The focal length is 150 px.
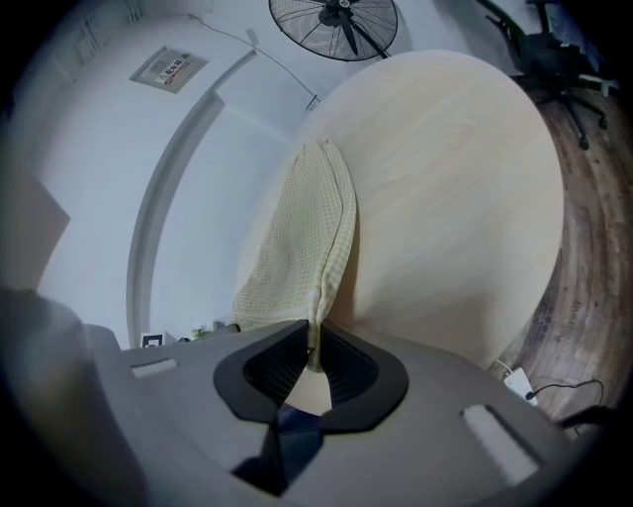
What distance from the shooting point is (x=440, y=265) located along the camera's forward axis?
87 mm

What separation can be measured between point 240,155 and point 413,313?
1.346 m

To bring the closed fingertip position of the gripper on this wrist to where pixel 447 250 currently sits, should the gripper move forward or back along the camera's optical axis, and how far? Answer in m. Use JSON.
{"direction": "back", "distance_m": 0.021}

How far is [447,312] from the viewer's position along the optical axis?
7.4cm

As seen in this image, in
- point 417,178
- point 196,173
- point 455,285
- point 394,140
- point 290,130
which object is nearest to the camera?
point 455,285

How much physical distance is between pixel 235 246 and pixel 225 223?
0.639 ft

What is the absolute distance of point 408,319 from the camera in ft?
0.306

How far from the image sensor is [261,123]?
3.193 ft

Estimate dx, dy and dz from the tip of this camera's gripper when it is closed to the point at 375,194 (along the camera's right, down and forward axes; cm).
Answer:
(6.8, -11.1, 4.3)

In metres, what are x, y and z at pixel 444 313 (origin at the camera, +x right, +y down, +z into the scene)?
(0.082, 0.042, 0.075)

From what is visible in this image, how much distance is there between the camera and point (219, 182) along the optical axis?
929mm

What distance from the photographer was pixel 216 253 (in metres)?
1.008

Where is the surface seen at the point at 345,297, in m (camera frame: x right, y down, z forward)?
(0.027, 0.049, 0.144)

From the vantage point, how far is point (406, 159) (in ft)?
0.414

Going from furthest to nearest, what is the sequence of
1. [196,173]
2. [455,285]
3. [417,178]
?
1. [196,173]
2. [417,178]
3. [455,285]

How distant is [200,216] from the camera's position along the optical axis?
0.900m

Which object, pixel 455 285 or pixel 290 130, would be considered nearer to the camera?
pixel 455 285

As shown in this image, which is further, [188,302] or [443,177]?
[188,302]

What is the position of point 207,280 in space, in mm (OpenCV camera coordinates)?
(-868, 250, 995)

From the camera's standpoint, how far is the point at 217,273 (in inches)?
40.68

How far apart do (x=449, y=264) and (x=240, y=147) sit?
1.376 m

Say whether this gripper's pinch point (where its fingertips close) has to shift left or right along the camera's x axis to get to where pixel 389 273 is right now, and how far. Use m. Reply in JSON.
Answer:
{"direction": "right", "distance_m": 0.066}

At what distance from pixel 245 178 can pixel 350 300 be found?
1229 millimetres

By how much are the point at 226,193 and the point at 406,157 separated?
1196 mm

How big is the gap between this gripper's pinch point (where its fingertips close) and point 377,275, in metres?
0.069

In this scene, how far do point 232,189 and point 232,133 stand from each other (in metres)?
0.464

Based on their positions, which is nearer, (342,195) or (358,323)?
(358,323)
